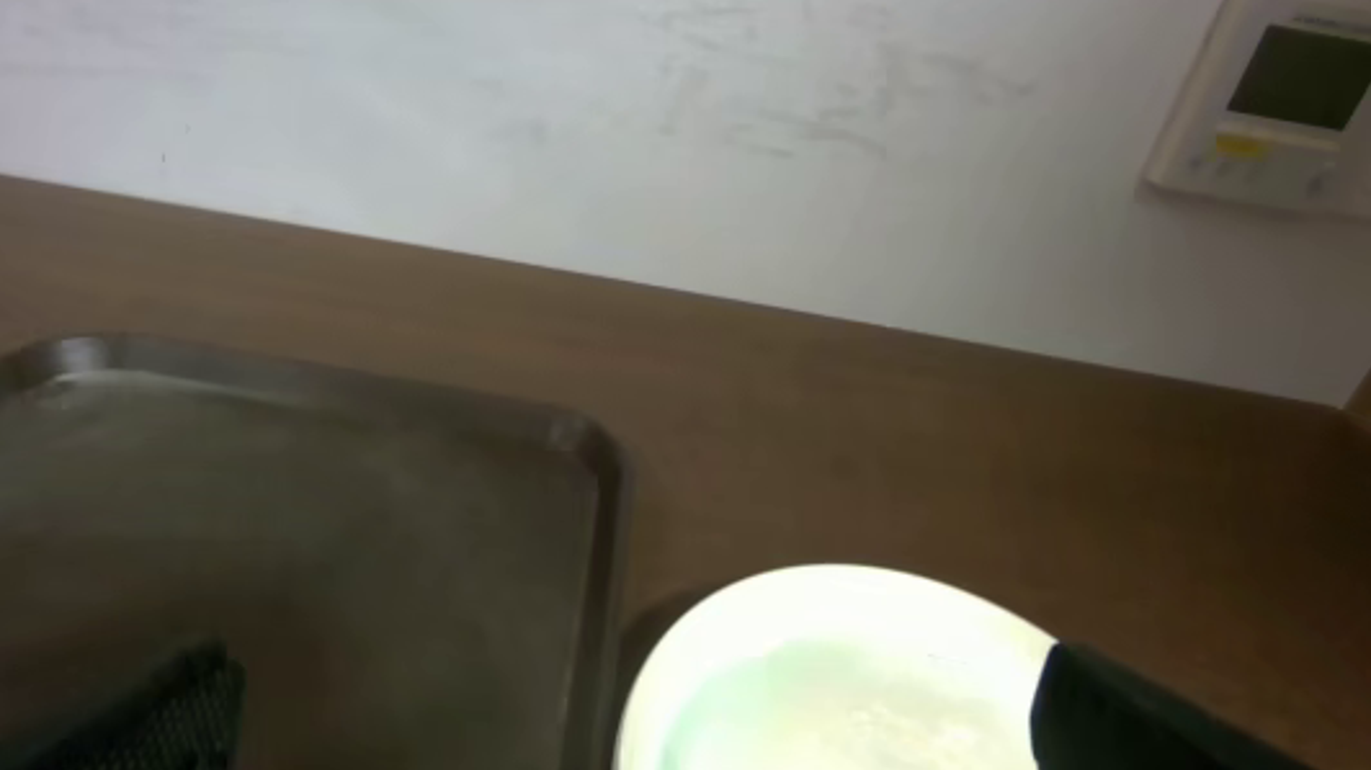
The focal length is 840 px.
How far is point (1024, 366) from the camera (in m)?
0.611
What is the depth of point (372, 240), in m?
0.618
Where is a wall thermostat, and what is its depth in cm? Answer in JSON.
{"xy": [1294, 96], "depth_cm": 52.2}
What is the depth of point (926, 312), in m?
0.633
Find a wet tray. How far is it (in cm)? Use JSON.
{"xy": [155, 493], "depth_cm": 35.2}
